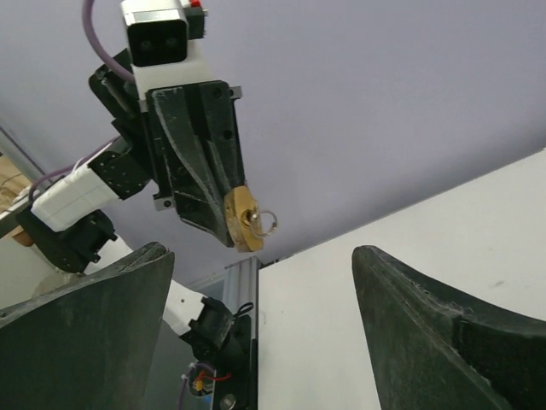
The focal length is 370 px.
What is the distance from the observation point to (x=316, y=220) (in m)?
0.89

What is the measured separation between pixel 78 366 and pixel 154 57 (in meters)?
0.25

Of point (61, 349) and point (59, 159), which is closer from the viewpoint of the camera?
point (61, 349)

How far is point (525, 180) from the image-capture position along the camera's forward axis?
711mm

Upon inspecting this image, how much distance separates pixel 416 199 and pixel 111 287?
2.817ft

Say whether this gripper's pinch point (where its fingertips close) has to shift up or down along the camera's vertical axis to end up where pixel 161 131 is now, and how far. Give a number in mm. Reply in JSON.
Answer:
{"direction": "up", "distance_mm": 71}

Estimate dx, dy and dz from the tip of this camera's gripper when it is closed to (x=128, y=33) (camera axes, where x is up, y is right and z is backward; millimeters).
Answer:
(133, -93, -95)

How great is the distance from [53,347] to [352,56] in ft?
2.37

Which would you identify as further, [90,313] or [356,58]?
[356,58]

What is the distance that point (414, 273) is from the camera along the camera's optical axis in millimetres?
106

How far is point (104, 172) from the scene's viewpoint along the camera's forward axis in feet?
1.33

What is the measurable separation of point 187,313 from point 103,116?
1.407 feet

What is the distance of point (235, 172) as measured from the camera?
0.26 m

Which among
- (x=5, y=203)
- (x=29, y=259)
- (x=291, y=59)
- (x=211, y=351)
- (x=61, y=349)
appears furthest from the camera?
(x=29, y=259)

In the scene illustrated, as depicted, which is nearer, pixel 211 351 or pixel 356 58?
pixel 211 351

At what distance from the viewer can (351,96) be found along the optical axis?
2.401 feet

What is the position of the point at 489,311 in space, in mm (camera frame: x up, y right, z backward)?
(-23, 46, -79)

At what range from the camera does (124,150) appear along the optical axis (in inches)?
15.17

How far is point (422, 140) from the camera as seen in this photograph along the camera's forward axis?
785mm

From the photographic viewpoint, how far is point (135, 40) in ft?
0.82

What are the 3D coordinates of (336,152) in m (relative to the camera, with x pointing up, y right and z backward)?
(0.113, 0.136, -0.794)

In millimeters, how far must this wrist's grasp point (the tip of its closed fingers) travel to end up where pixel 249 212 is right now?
56

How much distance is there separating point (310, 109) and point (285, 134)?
0.07 metres

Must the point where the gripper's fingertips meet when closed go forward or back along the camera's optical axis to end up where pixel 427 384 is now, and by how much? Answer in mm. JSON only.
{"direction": "back", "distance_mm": 68}

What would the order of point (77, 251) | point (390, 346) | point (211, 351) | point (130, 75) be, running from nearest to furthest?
point (390, 346) < point (130, 75) < point (77, 251) < point (211, 351)

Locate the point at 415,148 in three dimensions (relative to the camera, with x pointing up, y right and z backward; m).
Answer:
(0.122, 0.306, -0.794)

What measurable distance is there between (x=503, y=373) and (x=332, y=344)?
2.034 feet
